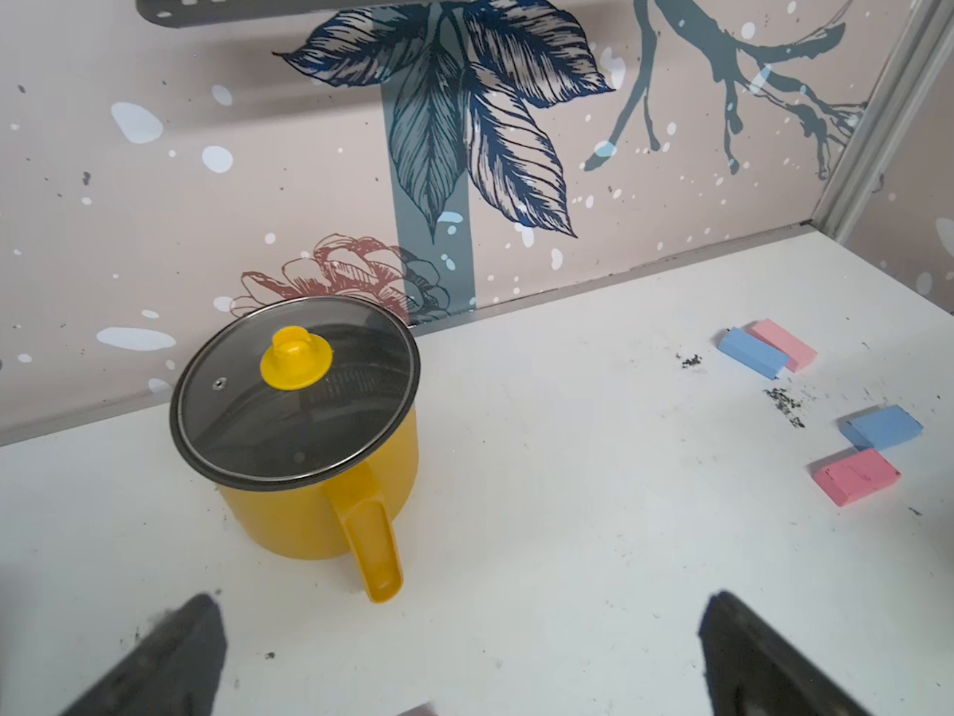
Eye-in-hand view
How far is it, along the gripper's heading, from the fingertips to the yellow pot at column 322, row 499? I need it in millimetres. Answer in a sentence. The forward offset of the yellow pot at column 322, row 499 from the gripper's fingertips along the tool axis is 170 millimeters.
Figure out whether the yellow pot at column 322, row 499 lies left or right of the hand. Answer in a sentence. Relative to the gripper, the yellow pot at column 322, row 499 is on the left.
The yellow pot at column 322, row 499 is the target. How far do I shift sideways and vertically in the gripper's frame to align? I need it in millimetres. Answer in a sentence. The gripper should go 86 millimeters to the left and 137 millimeters down.
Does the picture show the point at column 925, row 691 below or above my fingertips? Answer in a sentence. In the picture, the point at column 925, row 691 is below the fingertips.
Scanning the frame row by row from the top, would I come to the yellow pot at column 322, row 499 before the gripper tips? Yes.
